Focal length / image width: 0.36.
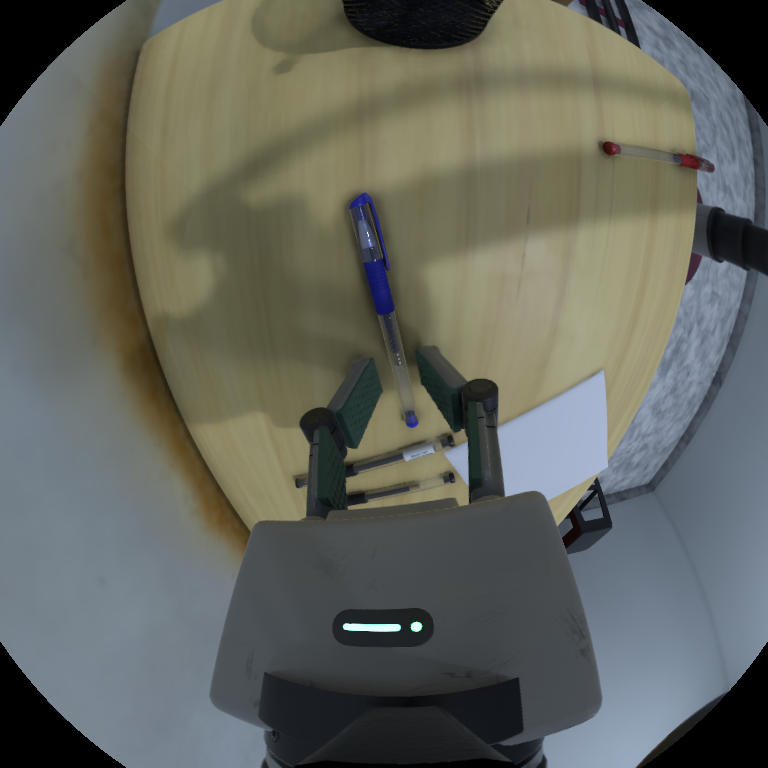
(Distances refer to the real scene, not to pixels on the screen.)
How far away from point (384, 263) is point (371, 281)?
13 millimetres

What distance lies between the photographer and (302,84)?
8.2 centimetres

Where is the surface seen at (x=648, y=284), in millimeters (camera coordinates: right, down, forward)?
(199, -75, 132)

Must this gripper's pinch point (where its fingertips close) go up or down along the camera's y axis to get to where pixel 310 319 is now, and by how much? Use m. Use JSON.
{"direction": "up", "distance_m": 0.036}

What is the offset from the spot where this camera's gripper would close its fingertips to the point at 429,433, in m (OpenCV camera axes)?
(0.027, 0.041, 0.051)

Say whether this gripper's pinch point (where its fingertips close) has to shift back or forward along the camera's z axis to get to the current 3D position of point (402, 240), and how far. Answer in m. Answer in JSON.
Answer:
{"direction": "back", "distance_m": 0.022}

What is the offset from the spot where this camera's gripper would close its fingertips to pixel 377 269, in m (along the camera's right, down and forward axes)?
(-0.012, -0.056, -0.023)

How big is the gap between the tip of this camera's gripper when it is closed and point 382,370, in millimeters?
25

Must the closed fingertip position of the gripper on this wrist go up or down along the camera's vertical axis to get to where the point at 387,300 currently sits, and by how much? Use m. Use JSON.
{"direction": "up", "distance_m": 0.042}

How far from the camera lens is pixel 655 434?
1.256m

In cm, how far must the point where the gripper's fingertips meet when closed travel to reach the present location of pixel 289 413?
9.5

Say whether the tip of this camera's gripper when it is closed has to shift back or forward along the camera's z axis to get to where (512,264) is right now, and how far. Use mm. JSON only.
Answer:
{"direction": "back", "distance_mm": 19}

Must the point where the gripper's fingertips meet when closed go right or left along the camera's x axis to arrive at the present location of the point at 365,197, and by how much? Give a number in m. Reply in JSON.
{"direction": "left", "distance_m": 0.017}

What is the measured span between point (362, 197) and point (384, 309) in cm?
6.1

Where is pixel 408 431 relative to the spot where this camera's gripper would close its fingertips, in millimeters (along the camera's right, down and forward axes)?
(10, 39, 51)

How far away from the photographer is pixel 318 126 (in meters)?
0.099

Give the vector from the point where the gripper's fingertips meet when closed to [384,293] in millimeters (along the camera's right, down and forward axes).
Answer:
(-8, -45, -16)

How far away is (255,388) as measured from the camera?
0.191 meters

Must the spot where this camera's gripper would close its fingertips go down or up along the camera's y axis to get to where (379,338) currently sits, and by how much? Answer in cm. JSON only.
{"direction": "up", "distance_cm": 2.4}
